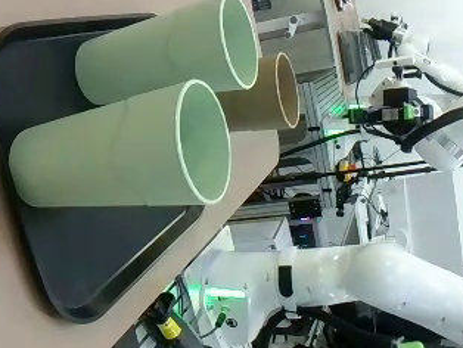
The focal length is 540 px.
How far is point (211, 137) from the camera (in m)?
0.405
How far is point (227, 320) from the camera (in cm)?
98.9
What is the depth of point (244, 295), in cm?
95.5
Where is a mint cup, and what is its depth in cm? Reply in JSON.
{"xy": [204, 42], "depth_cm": 42.5}
